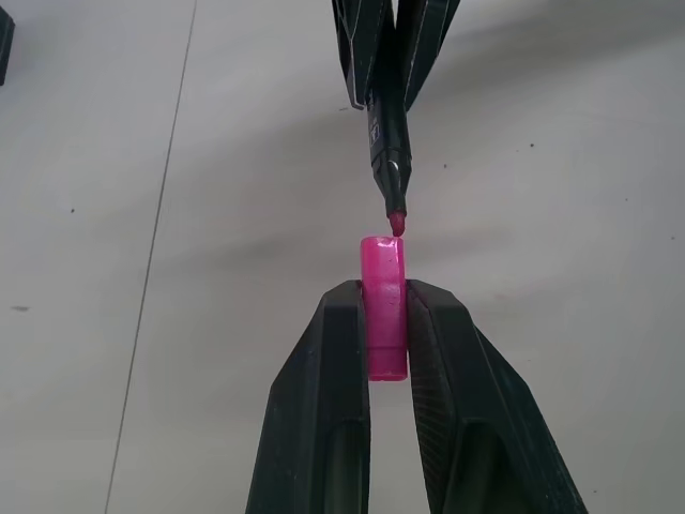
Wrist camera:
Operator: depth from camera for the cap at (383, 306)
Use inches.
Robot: The depth of the cap at (383, 306) is 3.7 in.
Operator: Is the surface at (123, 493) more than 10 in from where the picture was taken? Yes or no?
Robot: no
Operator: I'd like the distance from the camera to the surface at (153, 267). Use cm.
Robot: The range from the camera to the surface at (153, 267) is 23.0 cm.
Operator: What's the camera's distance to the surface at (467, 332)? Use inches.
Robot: Measured from the camera, the surface at (467, 332) is 2.8 in away.
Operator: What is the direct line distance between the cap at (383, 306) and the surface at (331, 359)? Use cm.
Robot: The distance separating the cap at (383, 306) and the surface at (331, 359) is roughly 3.0 cm.
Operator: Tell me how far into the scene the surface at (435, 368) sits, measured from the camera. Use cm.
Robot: The depth of the surface at (435, 368) is 6.9 cm.
